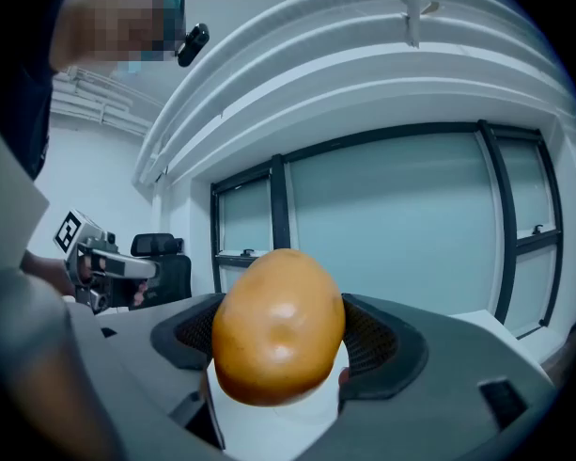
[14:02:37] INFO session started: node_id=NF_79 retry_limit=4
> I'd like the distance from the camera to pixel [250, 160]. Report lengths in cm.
The depth of pixel [250, 160] is 118.1 cm.
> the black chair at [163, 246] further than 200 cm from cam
nope
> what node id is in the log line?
NF_79
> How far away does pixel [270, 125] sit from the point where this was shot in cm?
As far as I can tell, pixel [270, 125] is 86.5 cm from the camera.
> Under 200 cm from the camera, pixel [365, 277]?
yep
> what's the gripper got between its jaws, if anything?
a rounded orange-brown object, maybe a fruit
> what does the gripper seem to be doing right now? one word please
grasping
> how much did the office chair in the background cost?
can't tell from the photo
